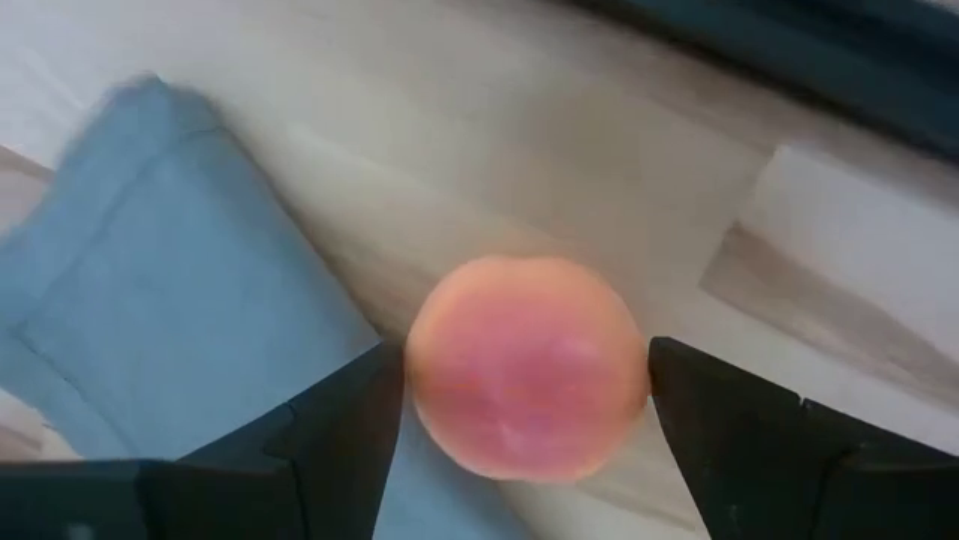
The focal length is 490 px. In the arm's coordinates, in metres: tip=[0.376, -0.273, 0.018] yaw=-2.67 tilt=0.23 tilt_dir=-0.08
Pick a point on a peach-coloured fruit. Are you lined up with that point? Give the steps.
Peach-coloured fruit: at (523, 365)
Going straight down, the gripper lands at: (528, 354)
Offset right in the picture ≈ 0.000 m
Offset up in the picture ≈ 0.002 m
Picture right, in the arm's axes = (cos(yaw), sin(yaw)) = (cos(-2.67), sin(-2.67)) = (-0.891, -0.454)
Picture up, in the arm's axes = (-sin(yaw), cos(yaw)) = (0.454, -0.891)
Move = offset right × picture right + offset up × picture up = 0.000 × (-0.891, -0.454) + 0.002 × (0.454, -0.891) = (0.001, -0.002) m
New position = tip + move = (0.376, -0.273) + (0.001, -0.002) = (0.377, -0.275) m
Distance to move = √(0.001² + (-0.002)²) = 0.002 m
Lined up (within 0.02 m)? 0.002 < 0.02, so yes
